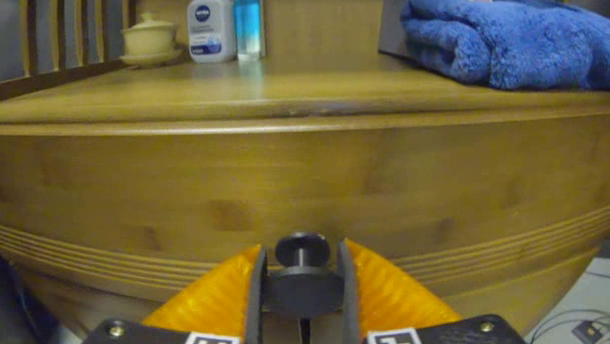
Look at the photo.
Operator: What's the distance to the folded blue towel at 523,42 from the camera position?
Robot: 136 mm.
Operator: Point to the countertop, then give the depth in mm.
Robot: 276,96, 157 mm
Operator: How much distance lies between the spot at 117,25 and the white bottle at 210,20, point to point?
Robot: They're about 176 mm apart.
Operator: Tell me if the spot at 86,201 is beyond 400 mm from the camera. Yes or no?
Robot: No.
